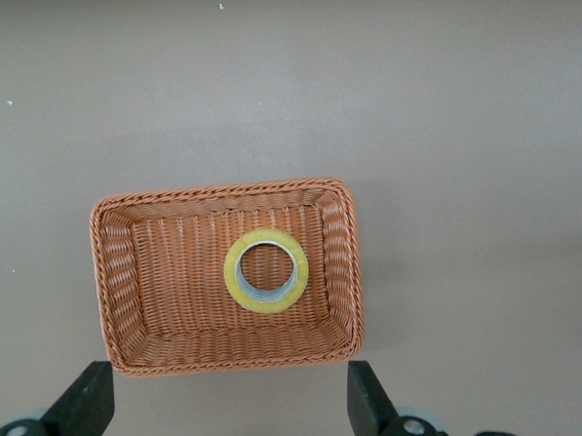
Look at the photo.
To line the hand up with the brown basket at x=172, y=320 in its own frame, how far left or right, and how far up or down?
left 4.4 inches; down 4.8 inches
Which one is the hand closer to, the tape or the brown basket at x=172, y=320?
the tape
